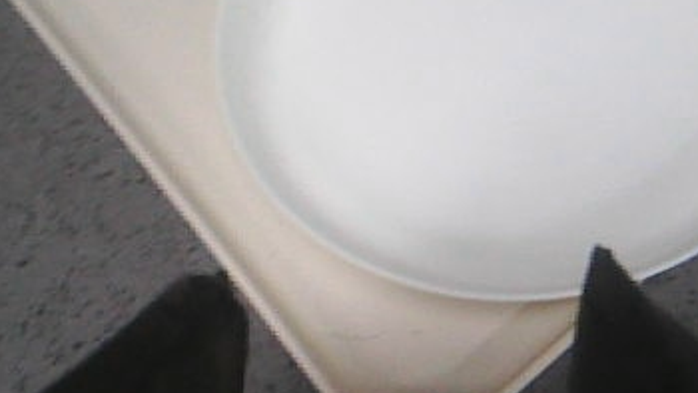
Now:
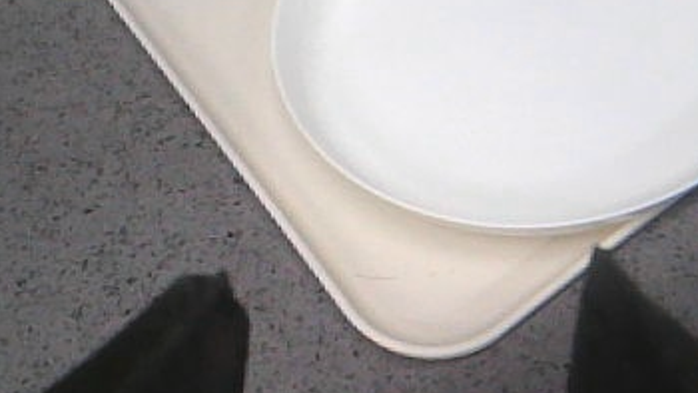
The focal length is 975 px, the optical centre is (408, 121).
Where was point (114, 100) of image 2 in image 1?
[41, 129]
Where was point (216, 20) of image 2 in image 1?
[151, 28]
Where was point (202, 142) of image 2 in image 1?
[144, 178]
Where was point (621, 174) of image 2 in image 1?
[624, 211]
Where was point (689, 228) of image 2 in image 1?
out of view
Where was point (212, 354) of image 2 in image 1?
on the gripper
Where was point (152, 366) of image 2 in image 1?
on the gripper
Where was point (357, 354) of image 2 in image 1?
out of view
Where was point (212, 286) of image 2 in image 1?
on the gripper
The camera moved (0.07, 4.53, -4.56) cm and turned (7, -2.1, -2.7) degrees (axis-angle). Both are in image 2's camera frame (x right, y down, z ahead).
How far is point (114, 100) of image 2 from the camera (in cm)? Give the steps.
Same point in image 1: (41, 129)
Lens distortion: small
Without the rotation = (41, 129) rotated by (-7, 2.1, 2.7) degrees = (76, 231)
Disparity in y = 231 − 100 = 131 px
Pixels from centre = 231 − 121 = 110 px
Depth = (focal length × move down − pixels from centre × move ahead) / disparity = (975 × 4.53 − 110 × (-4.56)) / 131 = (4416.75 − (-501.6)) / 131 = 4918.35 / 131 = 37.5 cm
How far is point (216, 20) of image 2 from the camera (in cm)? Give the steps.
Same point in image 1: (151, 28)
Lens distortion: small
Without the rotation = (151, 28) rotated by (-7, 2.1, 2.7) degrees = (192, 137)
Disparity in y = 137 − 20 = 117 px
Pixels from centre = 137 − 121 = 16 px
Depth = (focal length × move down − pixels from centre × move ahead) / disparity = (975 × 4.53 − 16 × (-4.56)) / 117 = (4416.75 − (-72.96)) / 117 = 4489.71 / 117 = 38.4 cm
